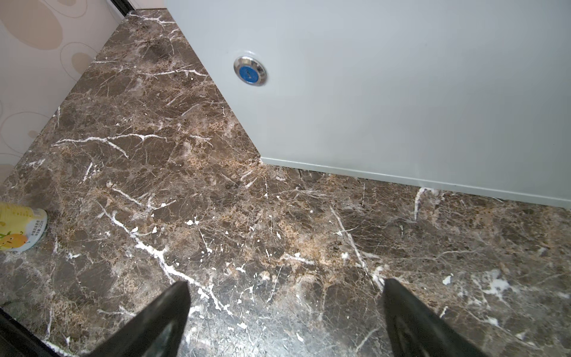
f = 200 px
<question>Compute the x-y correction (tool frame, no approach) needed to point the gripper at the round lock at (250, 70). (Unit: centimetres) Roughly is fine.</question>
<answer>2 cm left, then 9 cm up</answer>
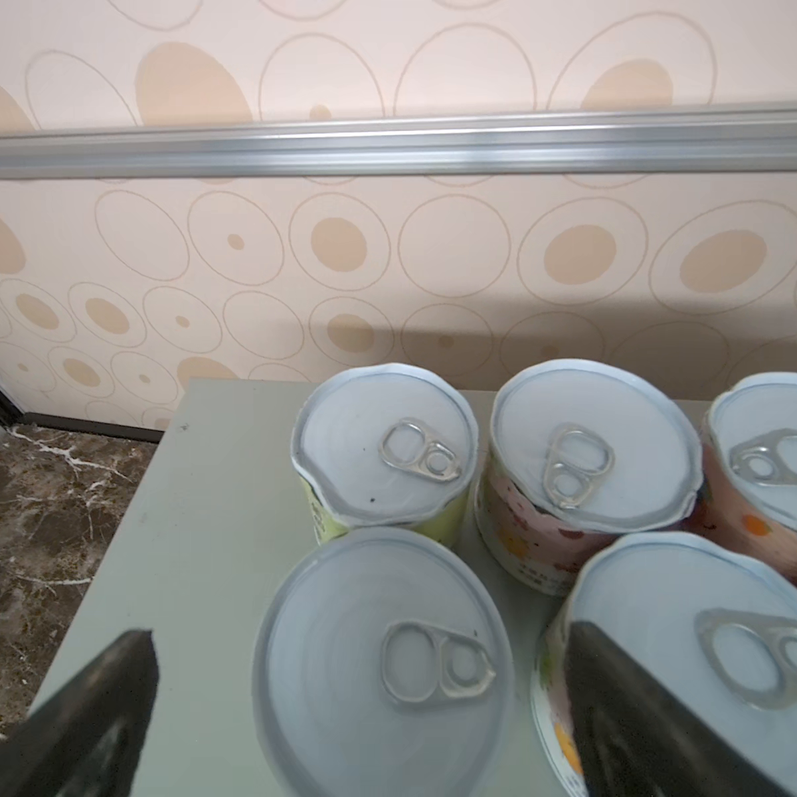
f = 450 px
<question>Compute the x-y correction (tool frame, no approach) needed to point the gripper at the can. (Unit: centimetres) Roughly is fine.</question>
<answer>1 cm right, then 4 cm down</answer>
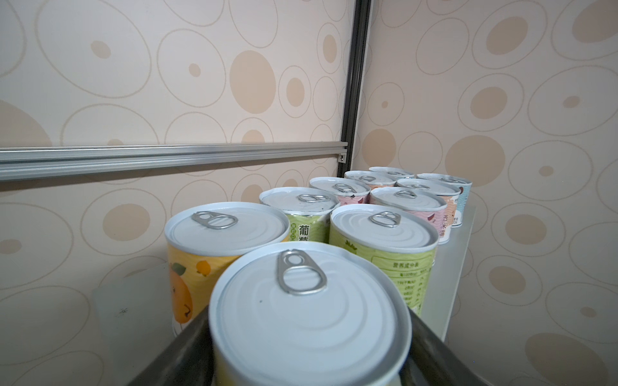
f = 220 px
<question>Compute the x-y correction (tool frame, no approach) needed to point the gripper at the green can at (385, 240). (Unit: centimetres) Roughly is fine.</question>
<answer>5 cm right, then 0 cm up</answer>
